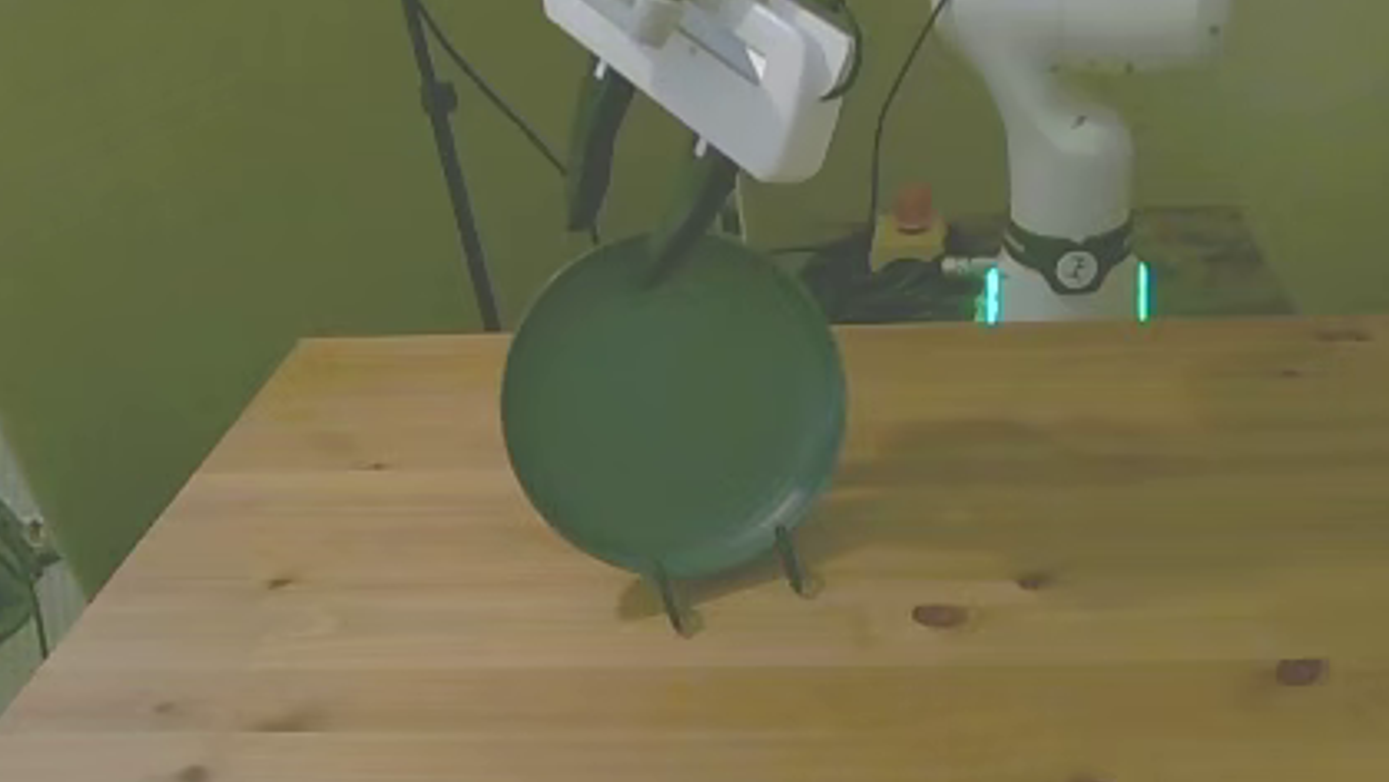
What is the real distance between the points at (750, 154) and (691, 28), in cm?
7.6
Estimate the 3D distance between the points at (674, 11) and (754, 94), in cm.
7.1
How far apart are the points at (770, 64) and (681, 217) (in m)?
0.102
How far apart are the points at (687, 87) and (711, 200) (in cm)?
5.9
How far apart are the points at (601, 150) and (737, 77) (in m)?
0.131
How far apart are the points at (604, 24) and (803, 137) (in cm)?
14.2
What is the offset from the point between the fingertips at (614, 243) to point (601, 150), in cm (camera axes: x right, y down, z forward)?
-0.7, -5.2, -0.1
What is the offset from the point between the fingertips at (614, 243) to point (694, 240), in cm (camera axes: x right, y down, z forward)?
4.9, 0.3, -3.1
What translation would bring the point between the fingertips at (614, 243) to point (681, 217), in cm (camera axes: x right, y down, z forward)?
4.5, -0.7, -5.1
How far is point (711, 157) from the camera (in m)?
0.653
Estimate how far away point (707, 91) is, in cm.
63.9
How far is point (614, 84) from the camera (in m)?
0.700
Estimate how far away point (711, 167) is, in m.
0.654
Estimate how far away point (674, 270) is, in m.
0.702
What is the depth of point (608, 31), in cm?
67.7
